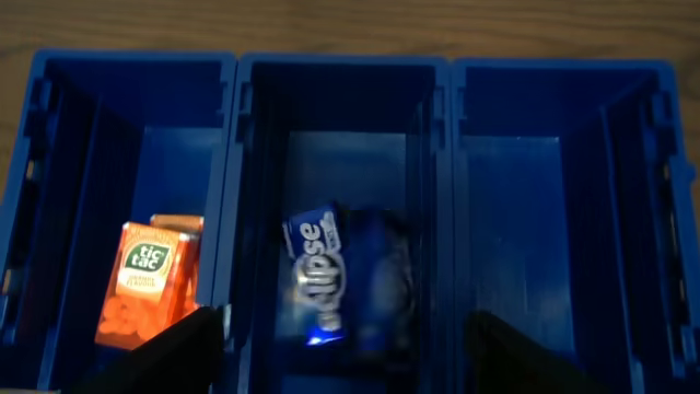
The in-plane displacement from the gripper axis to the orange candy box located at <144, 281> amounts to 10.5 centimeters to the left and 4.9 centimeters down.
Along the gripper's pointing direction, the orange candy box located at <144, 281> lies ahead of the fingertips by 6.6 centimeters.
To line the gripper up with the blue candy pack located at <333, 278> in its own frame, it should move 1.0 centimeters to the left and 5.4 centimeters down.
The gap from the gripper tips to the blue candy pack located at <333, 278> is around 9.3 centimeters.
